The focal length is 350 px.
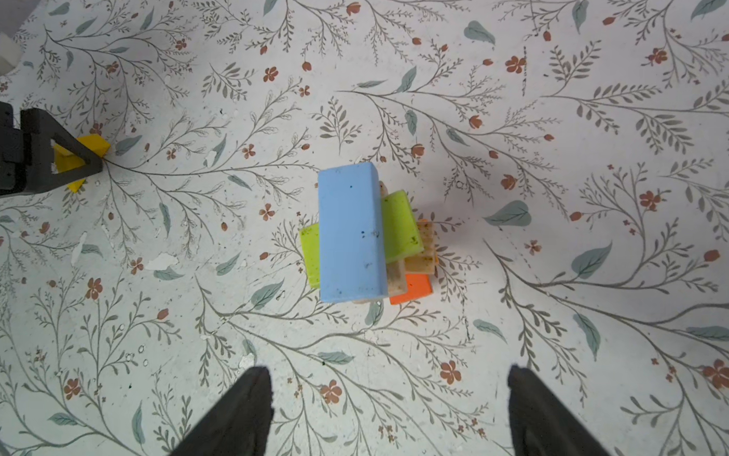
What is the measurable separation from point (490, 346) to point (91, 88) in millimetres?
494

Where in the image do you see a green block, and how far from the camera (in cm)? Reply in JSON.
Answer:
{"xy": [401, 226], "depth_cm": 17.5}

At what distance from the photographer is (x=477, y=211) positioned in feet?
0.875

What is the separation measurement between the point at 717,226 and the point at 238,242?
1.192ft

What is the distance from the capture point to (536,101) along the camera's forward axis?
0.269 metres

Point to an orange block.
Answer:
[411,287]

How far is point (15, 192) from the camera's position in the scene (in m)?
0.298

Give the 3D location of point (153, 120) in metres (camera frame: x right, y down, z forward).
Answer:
(-0.222, -0.108, 0.377)

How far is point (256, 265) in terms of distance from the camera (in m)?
0.310

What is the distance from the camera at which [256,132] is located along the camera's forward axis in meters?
0.339

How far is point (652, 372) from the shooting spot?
0.217m

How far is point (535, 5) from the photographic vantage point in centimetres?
28.5

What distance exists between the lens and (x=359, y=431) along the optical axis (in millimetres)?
261

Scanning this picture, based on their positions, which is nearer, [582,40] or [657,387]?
[657,387]

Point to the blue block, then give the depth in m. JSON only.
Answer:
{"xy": [352, 231], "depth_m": 0.165}

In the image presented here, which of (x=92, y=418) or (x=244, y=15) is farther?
(x=244, y=15)

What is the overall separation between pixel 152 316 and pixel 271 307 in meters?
0.113

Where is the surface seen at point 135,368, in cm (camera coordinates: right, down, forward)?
(-19.1, 10.8, 32.1)

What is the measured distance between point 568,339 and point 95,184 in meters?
0.454

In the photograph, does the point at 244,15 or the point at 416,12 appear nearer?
the point at 416,12
